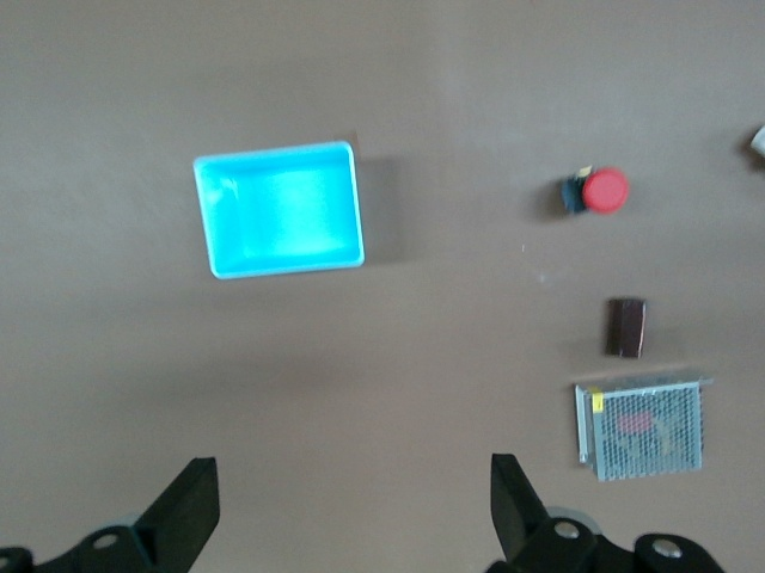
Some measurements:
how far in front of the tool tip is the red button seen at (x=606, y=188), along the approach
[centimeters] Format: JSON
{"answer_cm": 24.9}
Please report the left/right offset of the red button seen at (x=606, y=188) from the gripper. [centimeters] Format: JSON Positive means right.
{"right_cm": 20.1}
